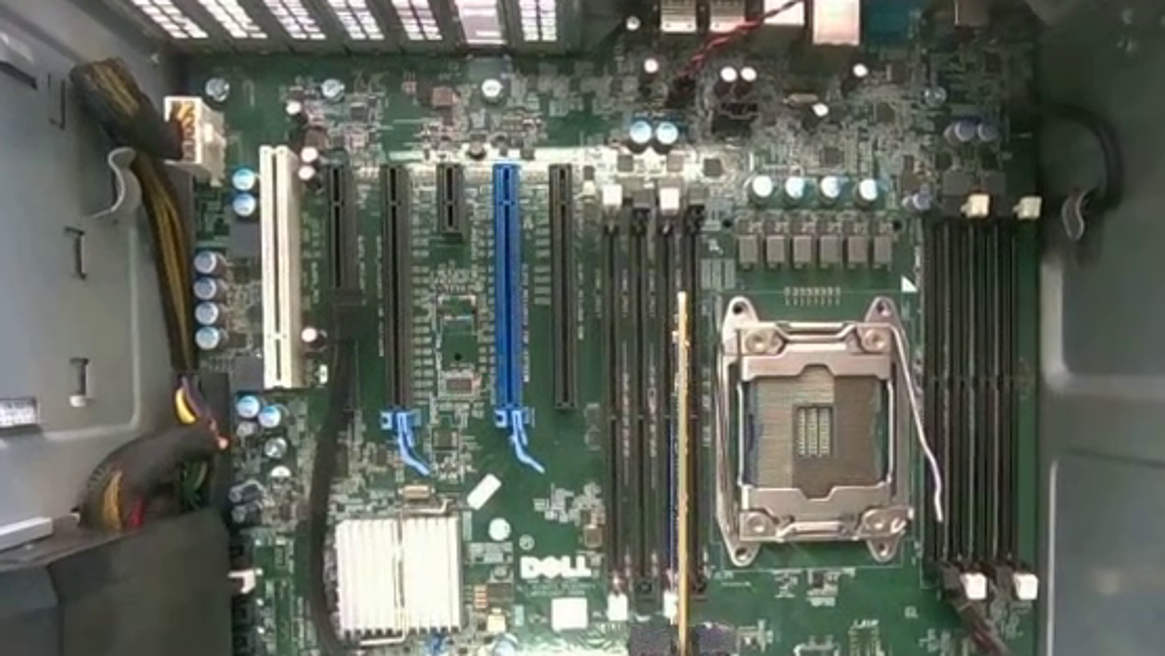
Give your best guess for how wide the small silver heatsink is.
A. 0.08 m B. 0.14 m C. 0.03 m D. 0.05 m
D
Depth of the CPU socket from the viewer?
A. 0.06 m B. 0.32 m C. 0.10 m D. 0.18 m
B
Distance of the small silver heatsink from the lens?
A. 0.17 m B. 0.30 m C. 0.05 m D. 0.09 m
B
